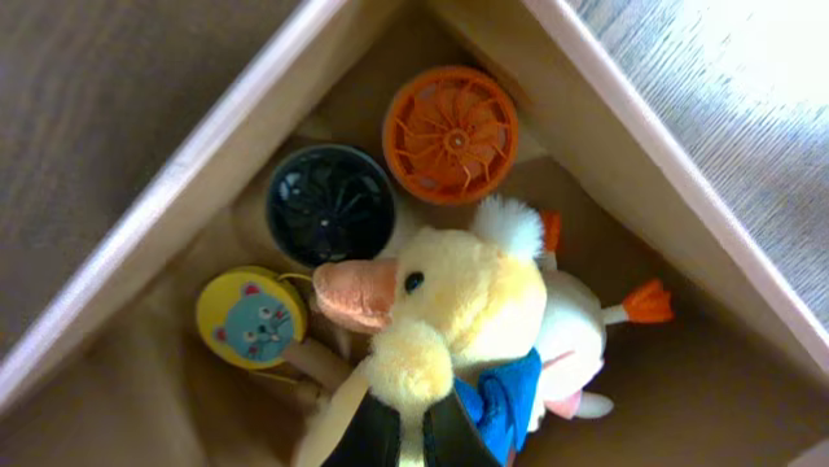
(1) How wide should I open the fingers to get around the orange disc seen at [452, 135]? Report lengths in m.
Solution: 0.052 metres
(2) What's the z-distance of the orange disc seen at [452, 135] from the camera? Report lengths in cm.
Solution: I'd say 15.9 centimetres.
